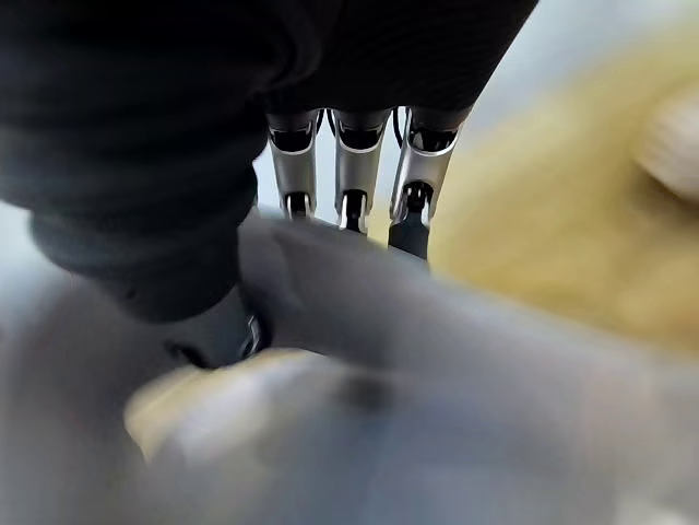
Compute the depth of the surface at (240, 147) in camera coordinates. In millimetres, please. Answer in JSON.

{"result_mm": 61}

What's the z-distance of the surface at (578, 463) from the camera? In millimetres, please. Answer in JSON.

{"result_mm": 112}

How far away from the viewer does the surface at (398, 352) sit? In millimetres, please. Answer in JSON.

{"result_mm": 123}

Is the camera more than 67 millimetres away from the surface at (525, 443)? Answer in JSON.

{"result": true}

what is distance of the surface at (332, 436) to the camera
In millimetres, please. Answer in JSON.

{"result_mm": 113}

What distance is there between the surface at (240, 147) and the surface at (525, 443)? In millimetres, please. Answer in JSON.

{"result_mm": 122}

